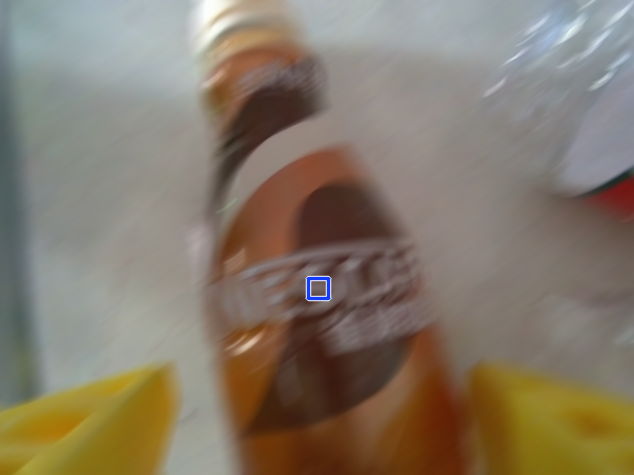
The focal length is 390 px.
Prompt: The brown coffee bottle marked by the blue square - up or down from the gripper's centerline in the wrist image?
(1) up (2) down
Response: (1)

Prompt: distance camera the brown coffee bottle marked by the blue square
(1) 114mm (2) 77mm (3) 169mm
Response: (2)

